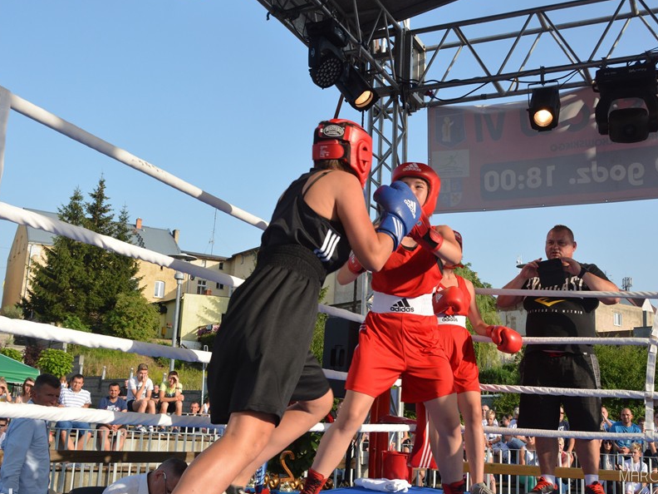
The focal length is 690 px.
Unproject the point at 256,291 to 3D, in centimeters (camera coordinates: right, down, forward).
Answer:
(-20, 12, 192)

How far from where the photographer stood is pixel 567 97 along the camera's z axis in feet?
23.2

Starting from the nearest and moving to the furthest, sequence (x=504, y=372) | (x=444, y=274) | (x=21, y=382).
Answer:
(x=444, y=274) → (x=21, y=382) → (x=504, y=372)

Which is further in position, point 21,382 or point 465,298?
point 21,382

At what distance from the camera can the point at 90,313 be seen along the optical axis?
118 ft

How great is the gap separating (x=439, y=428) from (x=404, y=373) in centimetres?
28

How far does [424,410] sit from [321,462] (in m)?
1.62

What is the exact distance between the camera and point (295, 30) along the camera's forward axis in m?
6.53

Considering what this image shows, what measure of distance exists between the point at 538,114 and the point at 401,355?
14.9 ft

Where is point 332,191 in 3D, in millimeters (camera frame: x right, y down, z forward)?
(11, -167, 2089)

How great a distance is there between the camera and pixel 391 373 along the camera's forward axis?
306 cm

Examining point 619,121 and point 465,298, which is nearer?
point 465,298

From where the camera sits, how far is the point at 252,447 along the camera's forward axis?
1.79m

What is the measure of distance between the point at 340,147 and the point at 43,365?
971 inches

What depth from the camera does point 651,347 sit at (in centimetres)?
392

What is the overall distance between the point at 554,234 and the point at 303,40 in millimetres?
3477

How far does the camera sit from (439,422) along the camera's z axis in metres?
3.10

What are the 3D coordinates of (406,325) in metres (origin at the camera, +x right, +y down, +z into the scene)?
(0.35, 0.35, 3.14)

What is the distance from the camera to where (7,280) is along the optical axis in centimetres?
5133

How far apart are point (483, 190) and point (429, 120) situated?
38.7 inches

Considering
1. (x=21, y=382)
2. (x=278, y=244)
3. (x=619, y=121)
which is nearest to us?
(x=278, y=244)

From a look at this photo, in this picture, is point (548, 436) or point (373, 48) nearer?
point (548, 436)

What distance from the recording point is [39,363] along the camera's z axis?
81.3 ft
